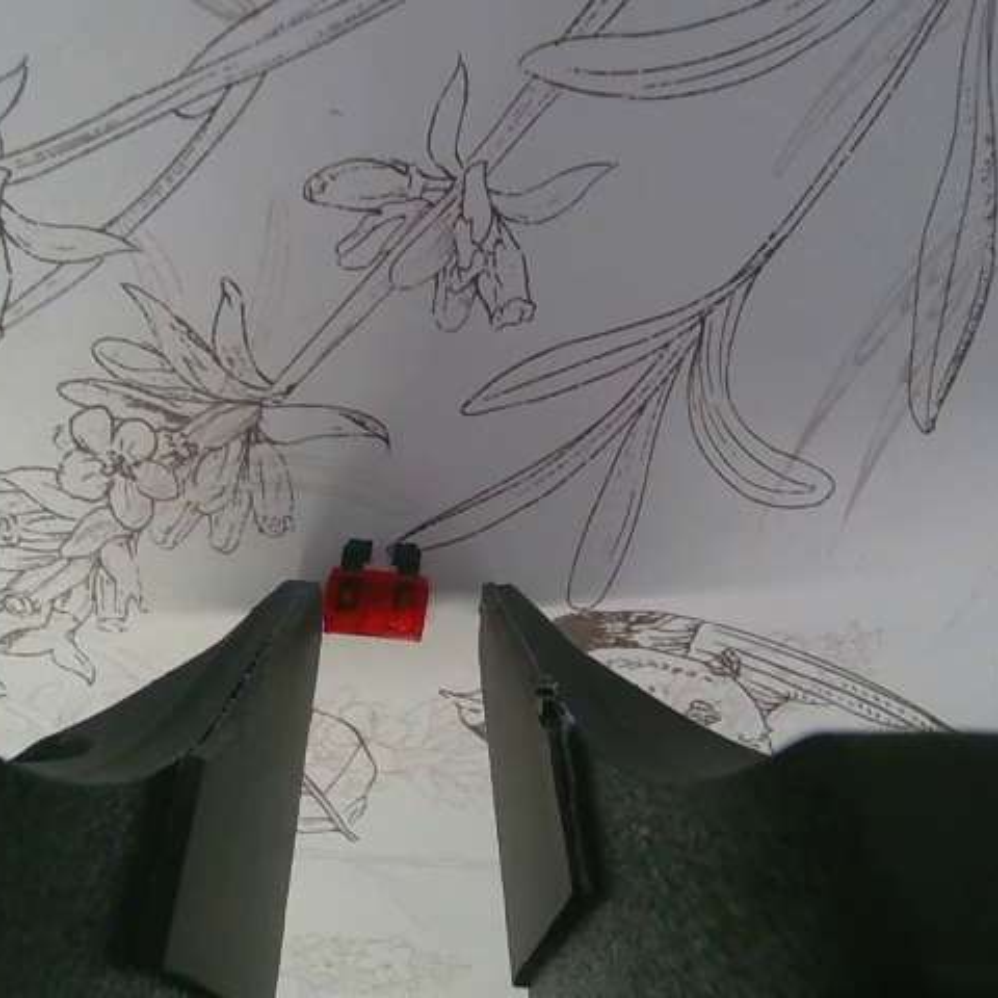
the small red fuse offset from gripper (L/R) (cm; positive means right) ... -0.3
